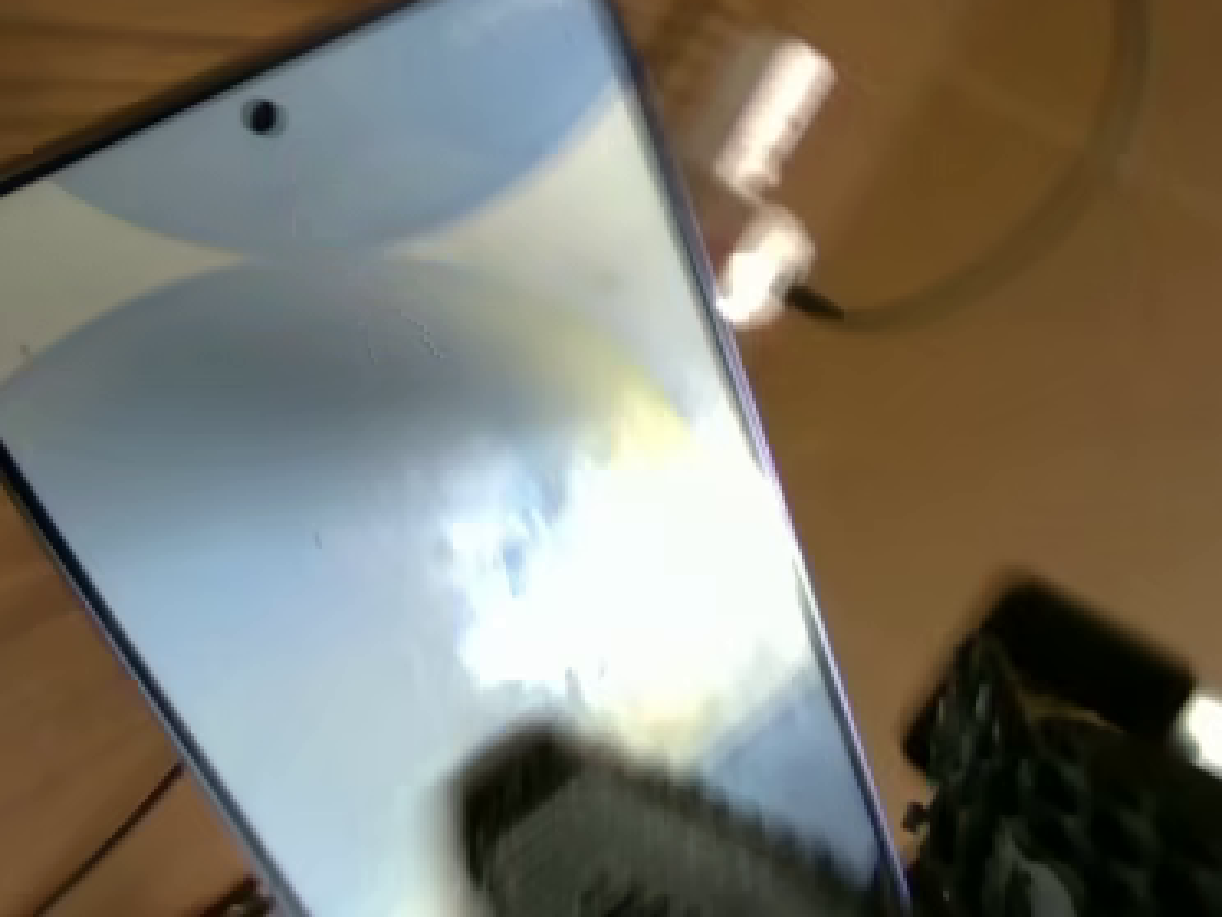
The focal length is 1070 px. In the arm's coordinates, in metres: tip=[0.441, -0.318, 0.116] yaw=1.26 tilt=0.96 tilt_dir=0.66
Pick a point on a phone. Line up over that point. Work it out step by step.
Phone: at (412, 557)
Going straight down, the gripper lands at: (189, 479)
Error right in the image ≈ 0.013 m
Error up in the image ≈ -0.016 m
Image right, in the arm's axes = (cos(yaw), sin(yaw)) = (cos(1.26), sin(1.26)) = (0.306, 0.952)
Image up, in the arm's axes = (-sin(yaw), cos(yaw)) = (-0.952, 0.306)
Move = error right × image right + error up × image up = 0.013 × (0.306, 0.952) + (-0.016) × (-0.952, 0.306) = (0.019, 0.007) m
Target = tip + move = (0.441, -0.318) + (0.019, 0.007) = (0.460, -0.311) m
Distance to move = √(0.019² + 0.007²) = 0.02025 m
Already lined up (within 0.02 m)? 0.02025 ≥ 0.02, so no
